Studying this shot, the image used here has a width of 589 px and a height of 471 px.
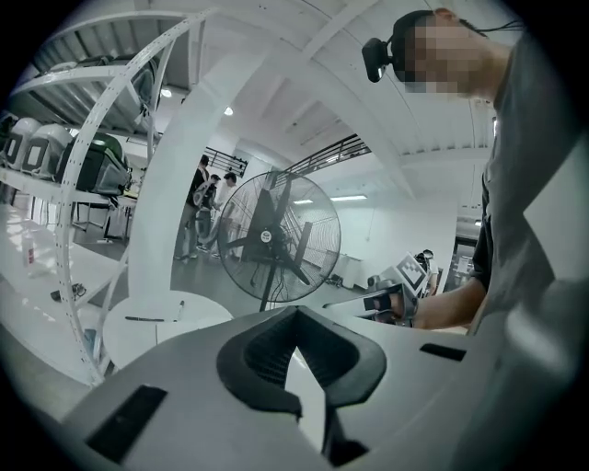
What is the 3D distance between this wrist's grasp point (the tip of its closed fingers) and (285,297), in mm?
767

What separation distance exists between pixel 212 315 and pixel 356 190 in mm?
4098

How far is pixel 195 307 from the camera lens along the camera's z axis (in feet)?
1.641

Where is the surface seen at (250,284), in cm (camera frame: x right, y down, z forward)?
(-29.2, 33.2, 89.9)

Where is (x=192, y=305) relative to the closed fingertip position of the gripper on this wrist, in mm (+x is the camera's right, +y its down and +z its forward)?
(-460, 260, 395)

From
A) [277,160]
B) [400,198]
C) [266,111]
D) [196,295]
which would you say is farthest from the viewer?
[277,160]

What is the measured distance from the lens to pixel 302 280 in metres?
0.771

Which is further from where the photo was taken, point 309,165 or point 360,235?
point 309,165

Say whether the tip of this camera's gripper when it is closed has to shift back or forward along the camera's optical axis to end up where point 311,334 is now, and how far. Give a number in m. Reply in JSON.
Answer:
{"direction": "back", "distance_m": 0.023}

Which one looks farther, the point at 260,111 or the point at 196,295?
the point at 260,111

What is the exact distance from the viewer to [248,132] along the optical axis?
4670 millimetres

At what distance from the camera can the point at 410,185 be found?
7.168 ft

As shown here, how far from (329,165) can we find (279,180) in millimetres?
3110

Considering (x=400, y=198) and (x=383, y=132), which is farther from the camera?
(x=400, y=198)

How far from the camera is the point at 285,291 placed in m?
0.815

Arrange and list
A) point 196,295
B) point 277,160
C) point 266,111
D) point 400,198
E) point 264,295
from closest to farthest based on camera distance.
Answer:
point 196,295, point 264,295, point 400,198, point 266,111, point 277,160

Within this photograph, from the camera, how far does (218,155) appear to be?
15.376 ft

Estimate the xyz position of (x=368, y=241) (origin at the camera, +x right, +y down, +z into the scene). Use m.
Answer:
(1.846, 0.131, 3.180)

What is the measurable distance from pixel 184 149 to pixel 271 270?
2.972 ft

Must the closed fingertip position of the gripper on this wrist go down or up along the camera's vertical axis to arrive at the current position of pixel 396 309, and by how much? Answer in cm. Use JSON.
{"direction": "down", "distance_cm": 6.3}

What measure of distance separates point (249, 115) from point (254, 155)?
64.95 inches

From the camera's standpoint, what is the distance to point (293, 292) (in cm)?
79.0

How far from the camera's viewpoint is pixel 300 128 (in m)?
4.487

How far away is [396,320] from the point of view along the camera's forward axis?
17.4cm

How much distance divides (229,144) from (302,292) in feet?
20.390

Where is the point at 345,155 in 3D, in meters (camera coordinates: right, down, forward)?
(1.301, -2.018, 3.084)

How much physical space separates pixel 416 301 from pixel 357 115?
2.091 m
